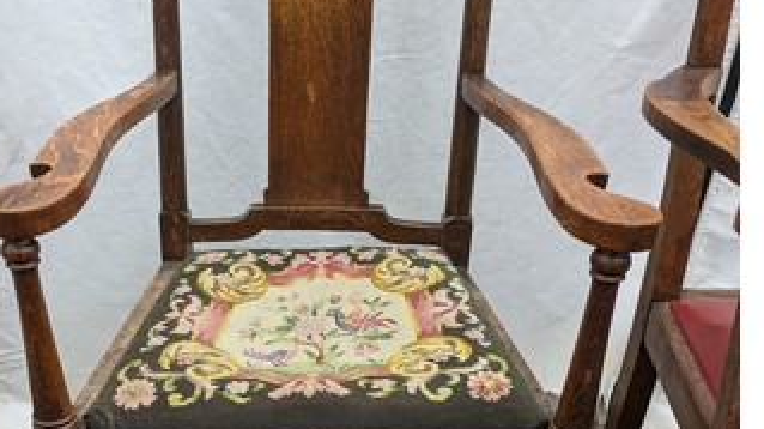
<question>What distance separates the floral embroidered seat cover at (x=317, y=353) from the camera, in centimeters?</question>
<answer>about 140.6 cm</answer>
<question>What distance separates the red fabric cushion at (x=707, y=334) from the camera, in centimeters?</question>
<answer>about 150.5 cm</answer>
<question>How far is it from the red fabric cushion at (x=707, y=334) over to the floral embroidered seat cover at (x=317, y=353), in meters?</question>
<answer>about 0.490 m</answer>
